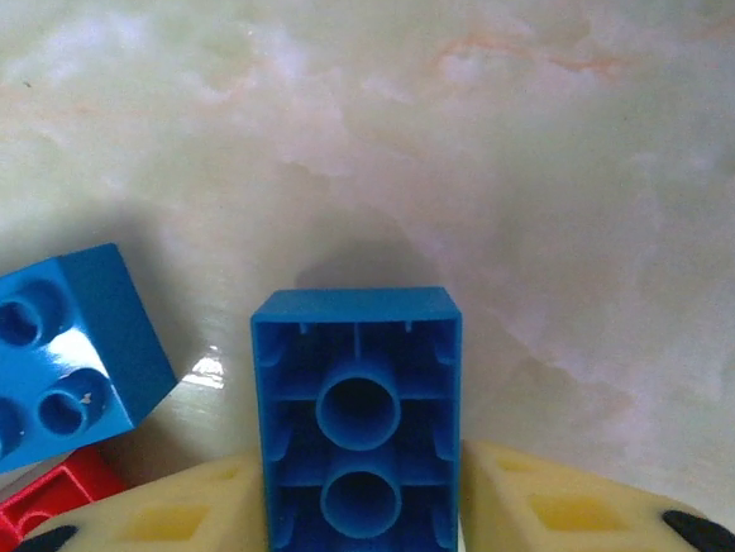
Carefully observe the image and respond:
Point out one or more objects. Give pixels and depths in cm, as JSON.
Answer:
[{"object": "table", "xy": [519, 158], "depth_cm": 9.1}, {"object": "blue brick", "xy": [357, 350], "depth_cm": 8.2}]

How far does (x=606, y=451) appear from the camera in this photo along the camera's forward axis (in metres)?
0.10

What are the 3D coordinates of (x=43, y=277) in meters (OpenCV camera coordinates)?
(-0.053, 0.000, 0.078)

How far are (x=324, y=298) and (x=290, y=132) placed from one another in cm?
3.1

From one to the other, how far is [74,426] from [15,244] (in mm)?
40

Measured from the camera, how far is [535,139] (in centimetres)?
9.0

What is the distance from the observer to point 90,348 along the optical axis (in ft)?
0.26

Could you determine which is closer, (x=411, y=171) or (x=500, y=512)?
(x=500, y=512)

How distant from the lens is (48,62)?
0.293 ft

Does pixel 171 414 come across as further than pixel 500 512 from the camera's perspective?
Yes

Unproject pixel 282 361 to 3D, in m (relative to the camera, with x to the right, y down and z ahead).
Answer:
(-0.015, 0.015, 0.085)

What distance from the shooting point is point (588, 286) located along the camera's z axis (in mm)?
95

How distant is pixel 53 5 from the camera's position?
8.7cm

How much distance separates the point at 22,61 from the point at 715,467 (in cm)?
15.8

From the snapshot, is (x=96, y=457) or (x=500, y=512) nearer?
(x=500, y=512)

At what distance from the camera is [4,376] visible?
8.1cm

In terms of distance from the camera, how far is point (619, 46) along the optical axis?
0.09 m

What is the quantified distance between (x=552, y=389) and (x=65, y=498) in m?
0.10
